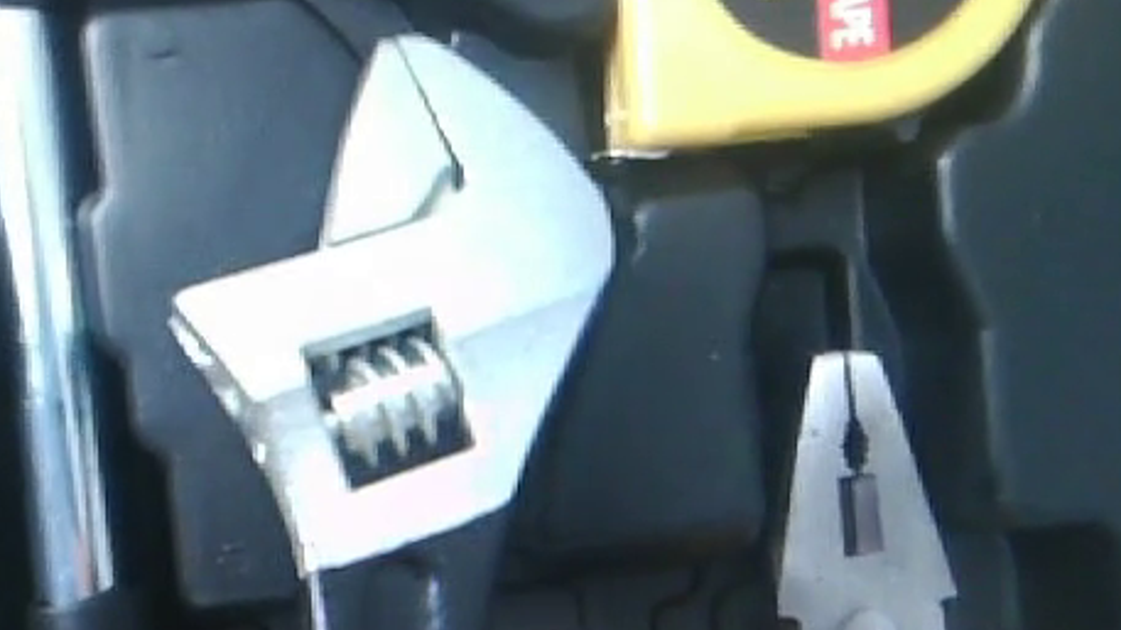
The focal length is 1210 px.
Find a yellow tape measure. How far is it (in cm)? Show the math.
Pixel: (786, 8)
Opposite edges: (619, 19), (1021, 19)
Span in pixels = 1021 − 619 = 402 px
Real span ≈ 5.2 cm
Depth = focal length × real span ÷ span in pixels = 1210 × 5.2 ÷ 402 = 15.7 cm
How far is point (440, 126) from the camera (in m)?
0.145
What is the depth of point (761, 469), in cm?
17.0
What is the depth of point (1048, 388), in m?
0.164
